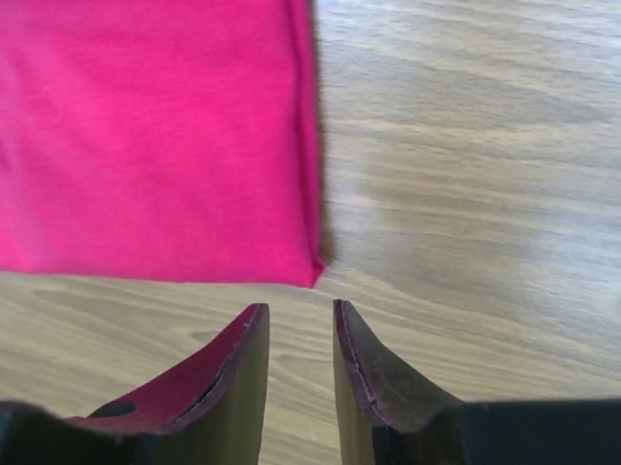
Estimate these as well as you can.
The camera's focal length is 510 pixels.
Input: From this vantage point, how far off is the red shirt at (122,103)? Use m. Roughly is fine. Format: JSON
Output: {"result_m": 0.21}
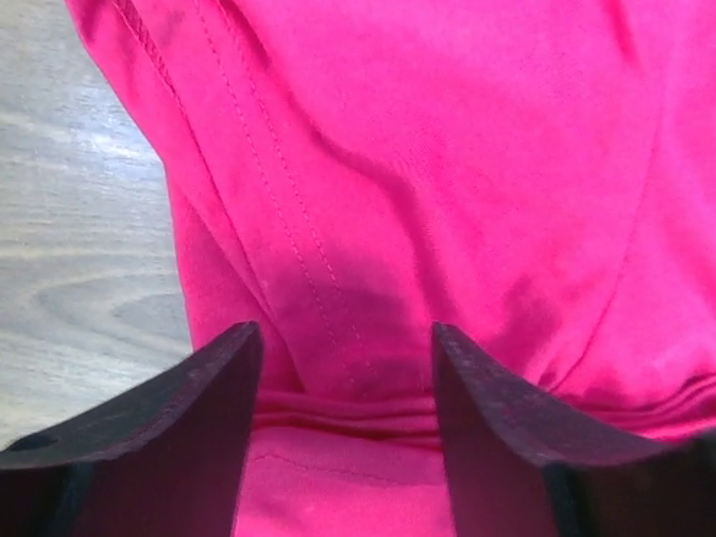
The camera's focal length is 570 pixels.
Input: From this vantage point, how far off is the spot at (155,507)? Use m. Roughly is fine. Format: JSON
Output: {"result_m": 0.09}
